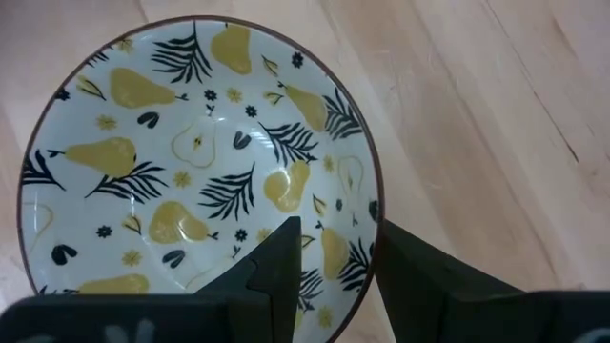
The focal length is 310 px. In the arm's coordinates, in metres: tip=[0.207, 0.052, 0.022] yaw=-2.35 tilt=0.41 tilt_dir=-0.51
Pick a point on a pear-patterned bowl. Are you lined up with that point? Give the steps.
Pear-patterned bowl: at (192, 162)
Going straight down, the gripper lands at: (336, 222)
Gap right in the picture ≈ -0.062 m
Gap up in the picture ≈ 0.024 m
Picture right, in the arm's axes = (cos(yaw), sin(yaw)) = (cos(-2.35), sin(-2.35)) = (-0.703, -0.711)
Picture up, in the arm's axes = (-sin(yaw), cos(yaw)) = (0.711, -0.703)
Move = gap right · picture right + gap up · picture up = -0.062 · (-0.703, -0.711) + 0.024 · (0.711, -0.703) = (0.061, 0.027) m
New position = tip + move = (0.207, 0.052) + (0.061, 0.027) = (0.268, 0.079) m
Length of the move = √(0.061² + 0.027²) = 0.067 m
Lined up (within 0.02 m)? 0.067 ≥ 0.02, so no
